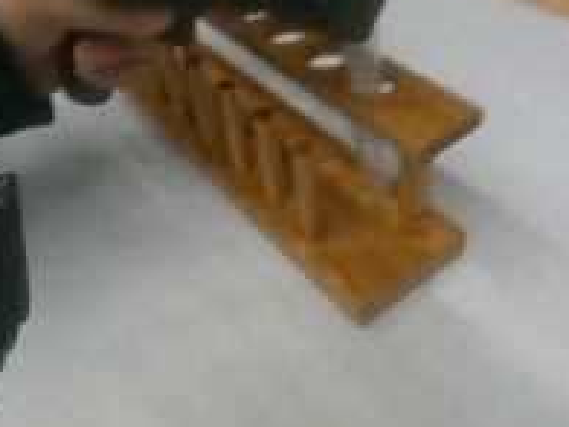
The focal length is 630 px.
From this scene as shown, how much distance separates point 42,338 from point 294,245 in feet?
0.412

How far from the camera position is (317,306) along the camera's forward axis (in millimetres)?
296

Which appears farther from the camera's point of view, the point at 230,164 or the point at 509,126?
the point at 509,126

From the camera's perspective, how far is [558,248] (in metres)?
0.305

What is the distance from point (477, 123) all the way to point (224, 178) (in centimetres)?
14.2

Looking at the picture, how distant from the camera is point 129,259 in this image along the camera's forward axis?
326mm

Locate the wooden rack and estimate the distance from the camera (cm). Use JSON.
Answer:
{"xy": [314, 164], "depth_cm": 27.0}

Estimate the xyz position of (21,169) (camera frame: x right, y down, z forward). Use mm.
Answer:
(-162, -27, 385)

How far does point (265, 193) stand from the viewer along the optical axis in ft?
1.076

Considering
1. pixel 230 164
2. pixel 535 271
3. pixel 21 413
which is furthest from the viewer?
pixel 230 164

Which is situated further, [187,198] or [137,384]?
[187,198]

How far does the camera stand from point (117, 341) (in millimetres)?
292

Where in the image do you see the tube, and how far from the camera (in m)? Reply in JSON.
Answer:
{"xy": [367, 82], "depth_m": 0.263}

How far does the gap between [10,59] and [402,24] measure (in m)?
0.296

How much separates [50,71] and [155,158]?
0.113 metres

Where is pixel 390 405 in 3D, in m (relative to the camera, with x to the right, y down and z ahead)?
(0.042, 0.076, 0.260)

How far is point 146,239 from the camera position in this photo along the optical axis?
13.17 inches

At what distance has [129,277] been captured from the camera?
318 mm

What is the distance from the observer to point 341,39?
0.754 feet
